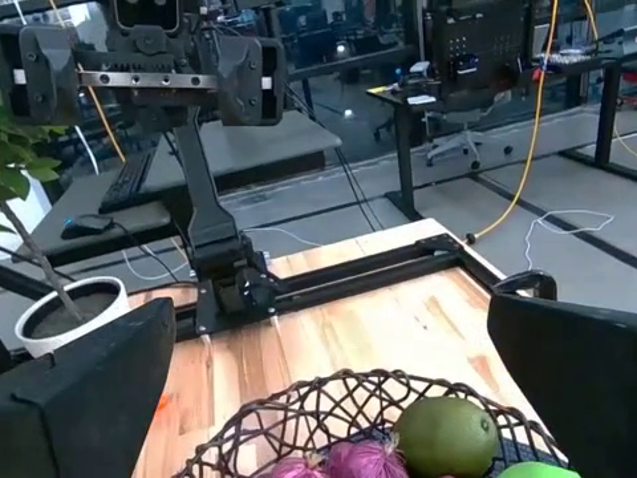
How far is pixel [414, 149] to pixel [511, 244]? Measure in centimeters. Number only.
162.9

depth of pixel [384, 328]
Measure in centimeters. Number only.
59.9

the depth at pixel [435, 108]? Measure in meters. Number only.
2.376

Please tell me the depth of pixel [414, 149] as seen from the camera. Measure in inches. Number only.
151.9

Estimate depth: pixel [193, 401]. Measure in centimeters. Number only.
52.8

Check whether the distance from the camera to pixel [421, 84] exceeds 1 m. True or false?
True

